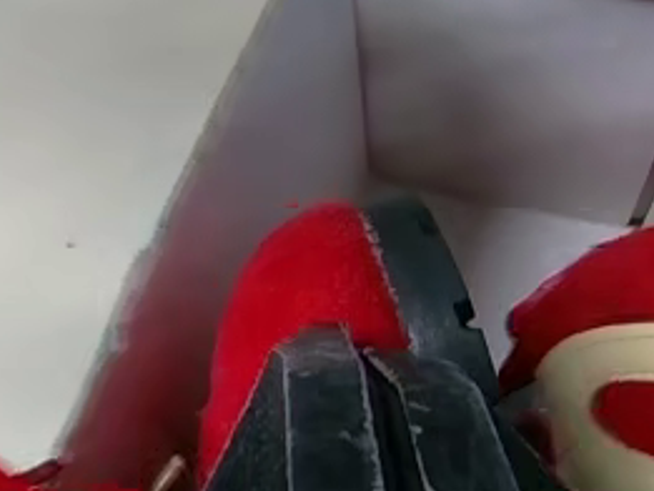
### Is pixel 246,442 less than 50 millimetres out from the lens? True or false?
False.

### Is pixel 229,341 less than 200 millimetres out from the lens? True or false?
True.

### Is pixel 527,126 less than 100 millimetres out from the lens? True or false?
False.

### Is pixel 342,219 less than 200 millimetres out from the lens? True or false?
True.

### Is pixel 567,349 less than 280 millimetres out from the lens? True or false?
True.

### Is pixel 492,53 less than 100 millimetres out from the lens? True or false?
False.

